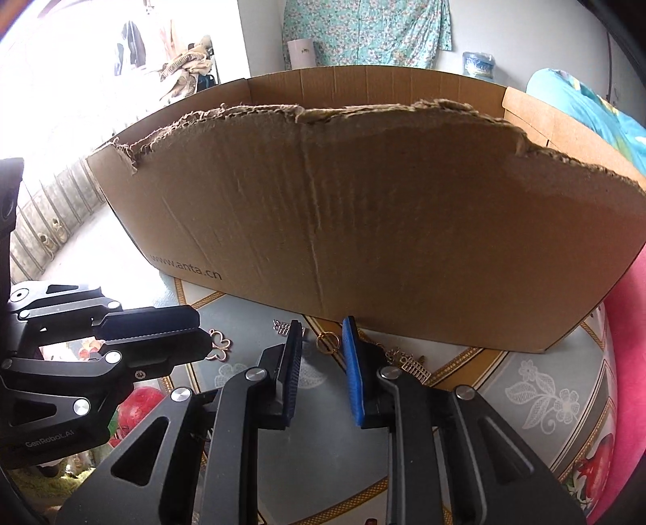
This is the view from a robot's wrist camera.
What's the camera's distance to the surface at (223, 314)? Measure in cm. About 15.4 centimeters from the camera.
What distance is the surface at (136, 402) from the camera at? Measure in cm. 7.9 centimeters from the camera.
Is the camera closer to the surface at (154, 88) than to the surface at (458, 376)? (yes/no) No.
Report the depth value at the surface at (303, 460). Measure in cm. About 9.3 centimeters.
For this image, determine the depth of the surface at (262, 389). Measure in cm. Estimated at 7.8 centimeters.
